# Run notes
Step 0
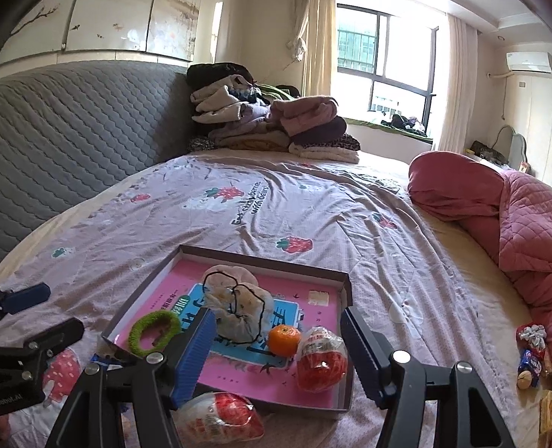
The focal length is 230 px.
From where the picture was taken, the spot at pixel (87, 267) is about 34.6 centimeters away.
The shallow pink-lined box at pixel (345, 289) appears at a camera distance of 34.2 centimeters.
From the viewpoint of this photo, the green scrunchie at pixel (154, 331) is 25.5 centimeters away.
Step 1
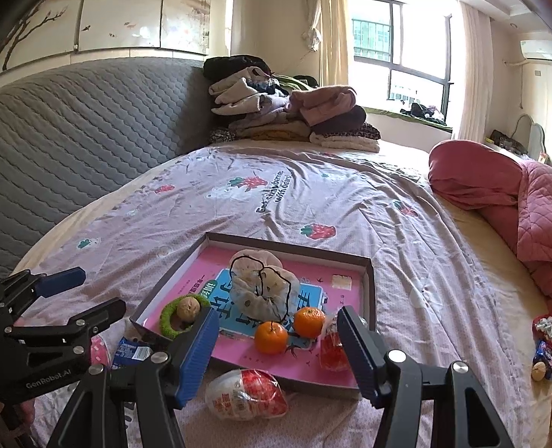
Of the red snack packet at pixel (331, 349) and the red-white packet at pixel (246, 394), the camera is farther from the red snack packet.
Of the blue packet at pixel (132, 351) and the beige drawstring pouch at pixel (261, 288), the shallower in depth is the blue packet.
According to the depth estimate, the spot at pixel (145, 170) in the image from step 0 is 90.1 centimeters from the camera.
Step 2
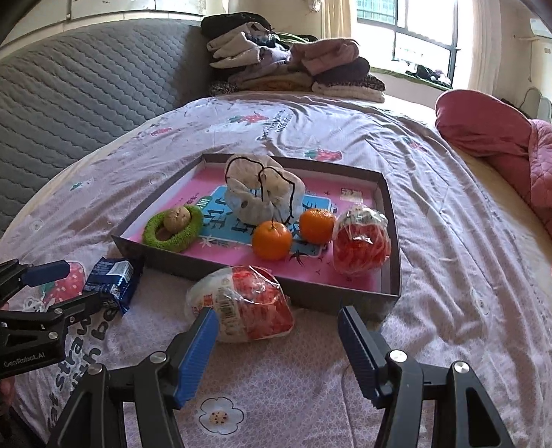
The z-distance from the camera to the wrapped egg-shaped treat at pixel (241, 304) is 13.6 centimeters.
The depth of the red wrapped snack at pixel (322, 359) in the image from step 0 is 19.7 centimeters.
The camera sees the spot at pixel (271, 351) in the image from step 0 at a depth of 24.2 centimeters.
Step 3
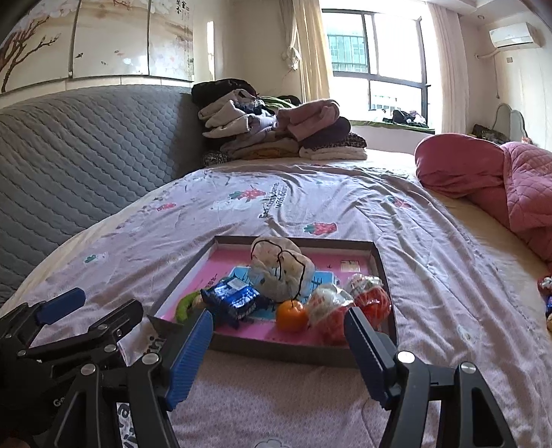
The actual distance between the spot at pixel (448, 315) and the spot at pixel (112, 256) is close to 64.8 centimeters.
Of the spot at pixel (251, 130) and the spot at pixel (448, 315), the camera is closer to the spot at pixel (448, 315).
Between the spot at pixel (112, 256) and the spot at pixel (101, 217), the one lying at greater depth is the spot at pixel (101, 217).
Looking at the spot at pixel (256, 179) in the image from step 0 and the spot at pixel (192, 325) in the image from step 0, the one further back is the spot at pixel (256, 179) in the image from step 0.
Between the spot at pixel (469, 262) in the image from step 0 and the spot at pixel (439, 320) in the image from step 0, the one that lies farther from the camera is the spot at pixel (469, 262) in the image from step 0.
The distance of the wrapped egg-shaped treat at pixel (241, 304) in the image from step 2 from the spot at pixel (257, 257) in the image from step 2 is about 9.4 centimeters.
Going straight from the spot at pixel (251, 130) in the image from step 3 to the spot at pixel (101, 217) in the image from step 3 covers 94.3 centimeters.
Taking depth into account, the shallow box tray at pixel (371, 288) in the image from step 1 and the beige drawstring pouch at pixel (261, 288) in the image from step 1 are 15.9 centimeters apart.
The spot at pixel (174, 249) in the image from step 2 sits 22.5 centimeters from the camera.
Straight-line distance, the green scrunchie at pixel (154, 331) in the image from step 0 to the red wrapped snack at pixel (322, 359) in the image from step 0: 21.8 centimeters.
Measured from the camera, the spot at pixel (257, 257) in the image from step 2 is 22.8 centimeters away.
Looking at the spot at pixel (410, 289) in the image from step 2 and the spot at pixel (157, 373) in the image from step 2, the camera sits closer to the spot at pixel (157, 373) in the image from step 2.
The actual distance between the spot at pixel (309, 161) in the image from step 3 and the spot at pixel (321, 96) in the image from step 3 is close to 160.9 centimeters.
